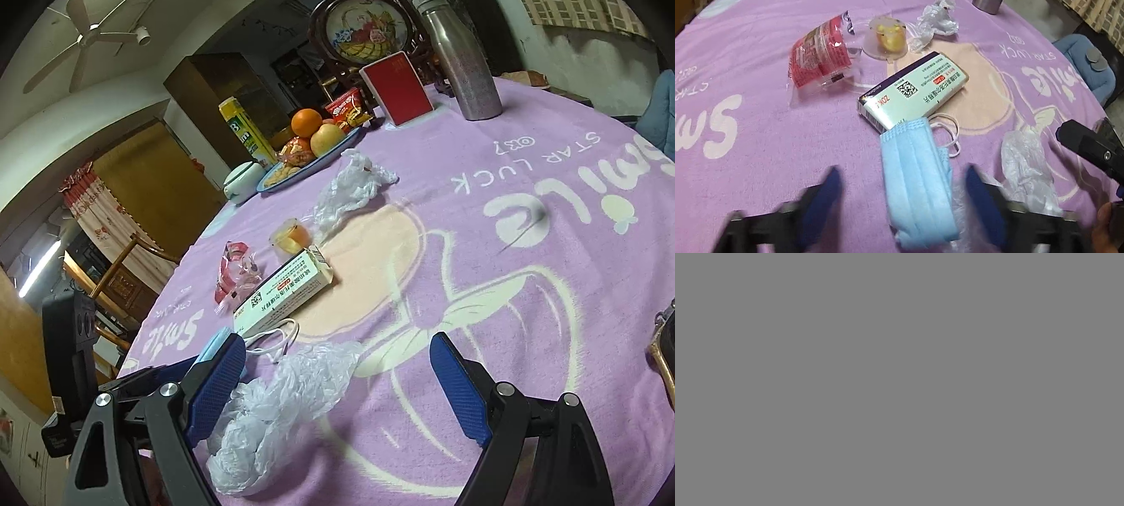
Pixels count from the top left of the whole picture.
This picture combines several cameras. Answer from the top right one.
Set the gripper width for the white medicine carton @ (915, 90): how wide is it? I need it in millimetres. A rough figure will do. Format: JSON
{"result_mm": 47}
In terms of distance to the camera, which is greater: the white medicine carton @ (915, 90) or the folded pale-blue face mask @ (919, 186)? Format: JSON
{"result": "white medicine carton"}
